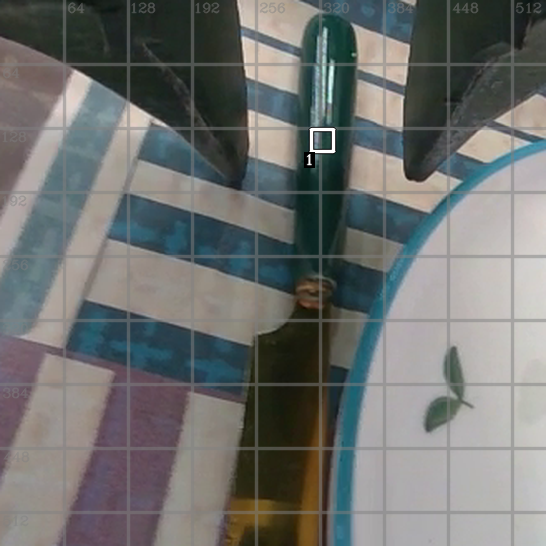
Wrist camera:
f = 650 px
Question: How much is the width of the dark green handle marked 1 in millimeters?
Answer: Roughly 13 millimetres.

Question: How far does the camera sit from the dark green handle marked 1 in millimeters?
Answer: Its depth is about 154 millimetres.

